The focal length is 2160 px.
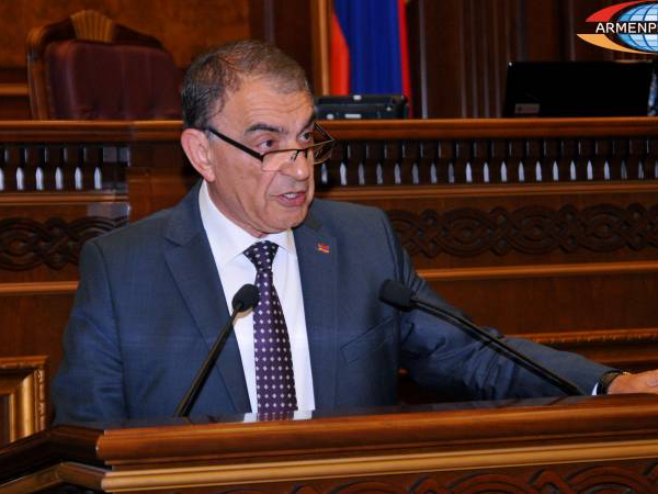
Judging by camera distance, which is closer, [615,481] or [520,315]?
[615,481]

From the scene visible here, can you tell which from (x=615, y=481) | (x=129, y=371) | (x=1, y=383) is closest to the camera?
(x=615, y=481)

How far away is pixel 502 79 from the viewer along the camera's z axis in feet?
33.3

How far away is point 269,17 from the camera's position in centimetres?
1095

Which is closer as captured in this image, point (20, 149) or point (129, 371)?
point (129, 371)

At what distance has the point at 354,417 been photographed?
2482 millimetres

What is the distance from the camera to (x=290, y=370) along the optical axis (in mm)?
4176

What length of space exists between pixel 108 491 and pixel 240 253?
2102mm

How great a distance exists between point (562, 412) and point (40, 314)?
3409 mm

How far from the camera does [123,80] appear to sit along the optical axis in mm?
7766

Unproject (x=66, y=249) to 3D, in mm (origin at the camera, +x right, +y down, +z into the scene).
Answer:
(-716, 7, 5875)

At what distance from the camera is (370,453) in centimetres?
245

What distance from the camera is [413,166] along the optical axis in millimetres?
6316

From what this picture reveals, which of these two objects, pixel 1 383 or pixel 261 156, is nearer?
pixel 261 156

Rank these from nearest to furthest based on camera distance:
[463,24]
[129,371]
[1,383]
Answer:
[129,371] < [1,383] < [463,24]

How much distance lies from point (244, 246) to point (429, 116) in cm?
598

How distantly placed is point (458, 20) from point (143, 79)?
104 inches

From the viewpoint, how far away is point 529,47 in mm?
10148

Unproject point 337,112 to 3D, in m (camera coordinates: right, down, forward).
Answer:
(0.02, -0.40, 6.37)

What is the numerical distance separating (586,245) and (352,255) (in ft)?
6.25

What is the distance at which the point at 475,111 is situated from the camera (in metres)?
10.1

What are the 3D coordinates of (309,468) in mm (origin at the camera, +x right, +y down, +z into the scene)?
(-21, 246, 2402)

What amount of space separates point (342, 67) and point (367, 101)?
399 cm
